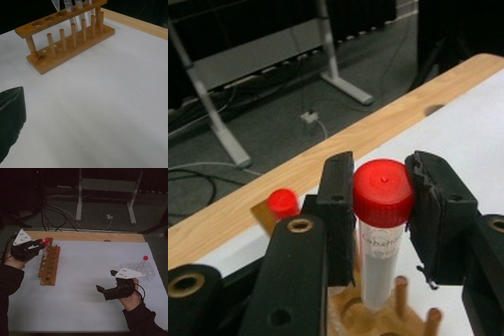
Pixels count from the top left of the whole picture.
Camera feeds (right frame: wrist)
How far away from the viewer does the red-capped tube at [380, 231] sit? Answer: 0.090 m
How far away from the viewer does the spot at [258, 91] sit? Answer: 2.008 m
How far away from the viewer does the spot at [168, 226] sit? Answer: 1.268 m
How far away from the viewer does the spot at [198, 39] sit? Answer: 1.707 m
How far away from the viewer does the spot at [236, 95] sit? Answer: 2.007 m
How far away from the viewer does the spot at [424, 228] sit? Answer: 0.081 m
